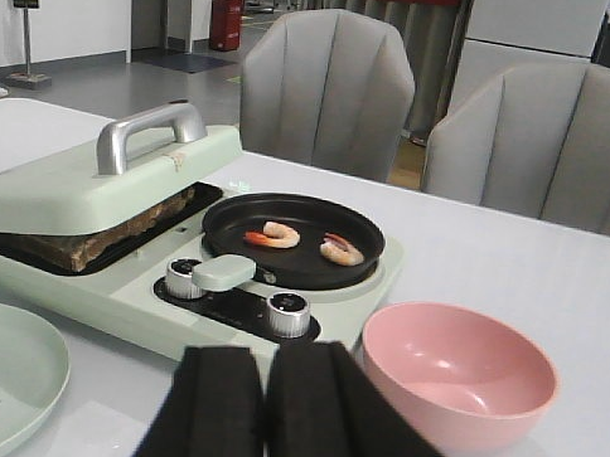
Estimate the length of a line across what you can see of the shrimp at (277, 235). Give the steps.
Real span ≈ 5.2 cm
Opposite edges: (248, 230), (299, 239)
Span in pixels = √((299 - 248)² + (239 - 230)²) = 52 px
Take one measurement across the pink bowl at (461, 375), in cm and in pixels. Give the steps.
Real span ≈ 13.2 cm
Opposite edges: (393, 305), (523, 435)
Span in pixels = √((523 - 393)² + (435 - 305)²) = 184 px
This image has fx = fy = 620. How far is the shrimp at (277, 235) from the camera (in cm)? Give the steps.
Distance from the camera = focal length · real span / span in pixels = 620 · 5.2 / 52 = 62.0 cm
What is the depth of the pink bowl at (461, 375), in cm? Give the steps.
Distance from the camera = focal length · real span / span in pixels = 620 · 13.2 / 184 = 44.5 cm
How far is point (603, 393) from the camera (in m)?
0.514
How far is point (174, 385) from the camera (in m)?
0.100
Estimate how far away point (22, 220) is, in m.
0.476
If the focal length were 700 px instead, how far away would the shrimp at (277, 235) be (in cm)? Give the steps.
Distance from the camera = focal length · real span / span in pixels = 700 · 5.2 / 52 = 70.0 cm
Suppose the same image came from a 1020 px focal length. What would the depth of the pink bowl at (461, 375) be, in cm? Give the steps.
Distance from the camera = focal length · real span / span in pixels = 1020 · 13.2 / 184 = 73.2 cm
